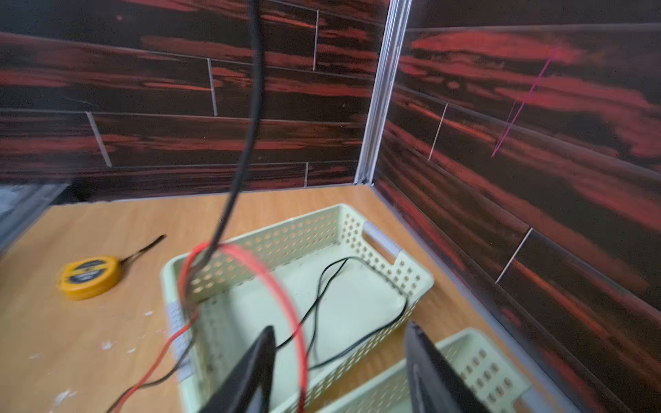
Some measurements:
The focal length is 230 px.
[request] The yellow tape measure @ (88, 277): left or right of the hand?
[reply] Left
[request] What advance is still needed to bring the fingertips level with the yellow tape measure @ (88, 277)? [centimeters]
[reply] 18.6cm
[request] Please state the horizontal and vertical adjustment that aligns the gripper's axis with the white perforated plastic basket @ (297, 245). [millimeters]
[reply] Left 67mm, down 159mm
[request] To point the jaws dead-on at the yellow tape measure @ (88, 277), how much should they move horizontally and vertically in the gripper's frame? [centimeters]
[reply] Left 34.5cm, down 14.3cm
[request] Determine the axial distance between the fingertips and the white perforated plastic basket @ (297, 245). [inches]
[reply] 10.7in
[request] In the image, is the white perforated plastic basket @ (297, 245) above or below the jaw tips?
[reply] Above
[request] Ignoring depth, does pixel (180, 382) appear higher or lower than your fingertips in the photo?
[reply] Lower
